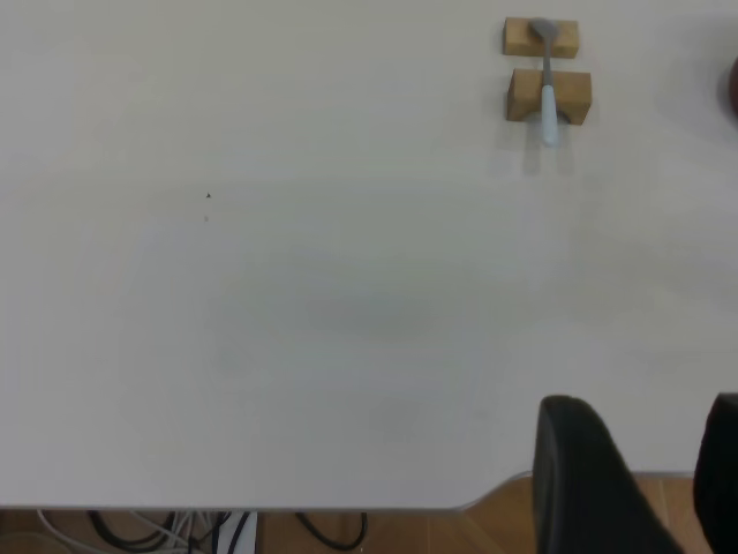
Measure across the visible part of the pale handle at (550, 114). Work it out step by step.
Actual size ≈ 4.9 cm
Edge pixels: (550, 85), (550, 146)
Size in the image = 146 − 85 = 61 px
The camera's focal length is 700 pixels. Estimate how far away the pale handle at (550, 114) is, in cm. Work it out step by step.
Depth = focal length × actual size / size in the image = 700 × 4.9 / 61 = 56.2 cm
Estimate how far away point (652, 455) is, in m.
0.462
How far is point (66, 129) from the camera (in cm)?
57.3
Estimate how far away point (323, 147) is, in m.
0.566
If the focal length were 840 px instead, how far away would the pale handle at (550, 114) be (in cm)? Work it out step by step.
Depth = focal length × actual size / size in the image = 840 × 4.9 / 61 = 67.5 cm
